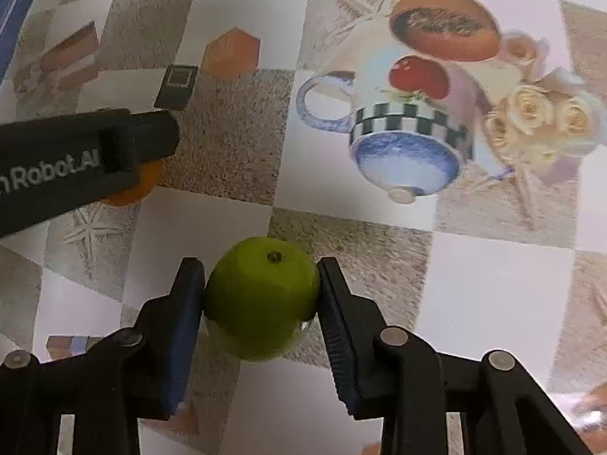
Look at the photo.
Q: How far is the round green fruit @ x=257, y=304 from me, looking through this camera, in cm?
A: 9.7 centimetres.
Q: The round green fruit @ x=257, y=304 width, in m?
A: 0.032 metres.
